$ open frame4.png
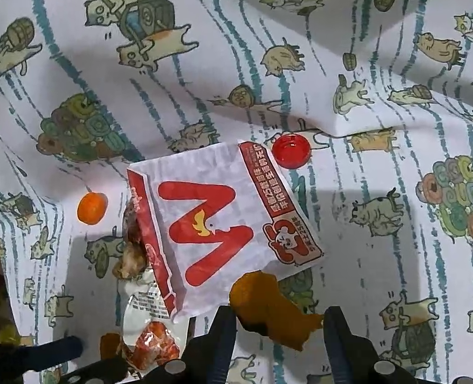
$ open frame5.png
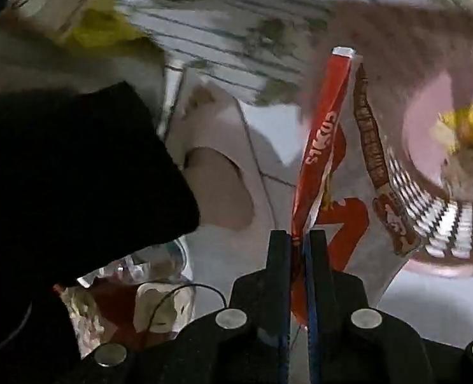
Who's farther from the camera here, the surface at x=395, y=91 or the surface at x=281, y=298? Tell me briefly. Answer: the surface at x=395, y=91
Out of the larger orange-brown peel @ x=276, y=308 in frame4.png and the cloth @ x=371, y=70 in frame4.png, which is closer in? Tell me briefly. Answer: That's the larger orange-brown peel.
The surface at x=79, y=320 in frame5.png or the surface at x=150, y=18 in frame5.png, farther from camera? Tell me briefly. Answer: The surface at x=79, y=320 in frame5.png is further.
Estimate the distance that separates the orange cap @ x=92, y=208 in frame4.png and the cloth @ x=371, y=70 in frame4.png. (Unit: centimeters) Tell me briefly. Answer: It comes to 28.1 cm.
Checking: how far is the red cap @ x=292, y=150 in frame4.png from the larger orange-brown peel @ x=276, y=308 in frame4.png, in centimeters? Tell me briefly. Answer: They're about 13.4 cm apart.
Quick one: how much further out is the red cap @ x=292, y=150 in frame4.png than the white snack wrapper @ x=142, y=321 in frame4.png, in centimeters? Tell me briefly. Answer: It's 3.9 cm farther away.
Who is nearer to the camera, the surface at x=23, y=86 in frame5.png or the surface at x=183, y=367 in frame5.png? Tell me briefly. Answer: The nearer one is the surface at x=183, y=367 in frame5.png.
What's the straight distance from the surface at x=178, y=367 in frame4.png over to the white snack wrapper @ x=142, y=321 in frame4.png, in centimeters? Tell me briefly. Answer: Just about 12.8 cm.
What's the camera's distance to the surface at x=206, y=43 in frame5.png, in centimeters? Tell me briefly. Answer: Looks like 34.5 cm.
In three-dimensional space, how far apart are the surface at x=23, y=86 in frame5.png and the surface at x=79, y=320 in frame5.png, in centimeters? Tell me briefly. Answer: About 34.4 cm.
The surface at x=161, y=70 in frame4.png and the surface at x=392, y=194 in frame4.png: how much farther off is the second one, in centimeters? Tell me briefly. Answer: That's about 4.2 cm.
